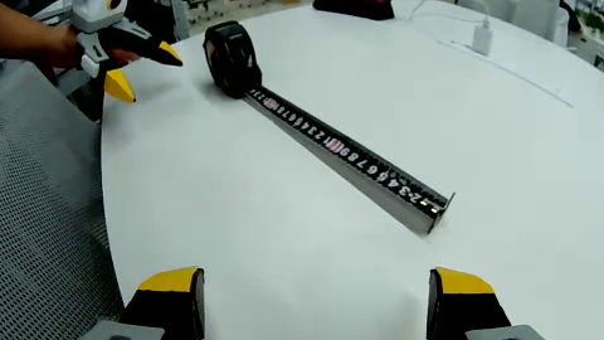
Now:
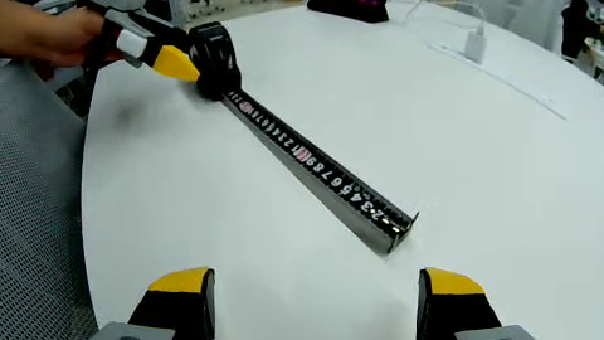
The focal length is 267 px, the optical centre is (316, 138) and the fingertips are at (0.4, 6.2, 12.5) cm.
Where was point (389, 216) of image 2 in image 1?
[427, 198]
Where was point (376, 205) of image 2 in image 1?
[413, 189]
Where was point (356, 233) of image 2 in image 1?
[395, 217]
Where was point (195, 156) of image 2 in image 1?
[217, 154]
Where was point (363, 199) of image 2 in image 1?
[399, 184]
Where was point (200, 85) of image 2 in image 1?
[221, 83]
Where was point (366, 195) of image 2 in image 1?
[403, 181]
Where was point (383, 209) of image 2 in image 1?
[420, 192]
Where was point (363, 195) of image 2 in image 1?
[399, 181]
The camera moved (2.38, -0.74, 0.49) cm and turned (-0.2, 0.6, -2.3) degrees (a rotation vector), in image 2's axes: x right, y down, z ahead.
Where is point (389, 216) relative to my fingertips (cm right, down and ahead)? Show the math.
In image 1: (427, 198)
Lens distortion: too large to triangulate
Estimated depth ≈ 16.0 cm
Right of the camera ≈ 4.6 cm
Down from the camera ≈ 5.0 cm
From the fingertips = (right, down, depth) − fingertips = (4.6, 5.0, 16.0) − (0.4, 6.2, 12.5) = (4.2, -1.2, 3.5) cm
Between the fingers? no
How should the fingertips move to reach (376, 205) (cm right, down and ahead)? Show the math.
In image 1: (413, 189)
Lens distortion: too large to triangulate
Estimated depth ≈ 16.8 cm
Right of the camera ≈ 4.0 cm
Down from the camera ≈ 4.4 cm
From the fingertips = (right, down, depth) − fingertips = (4.0, 4.4, 16.8) − (0.4, 6.2, 12.5) = (3.6, -1.8, 4.3) cm
Between the fingers? no
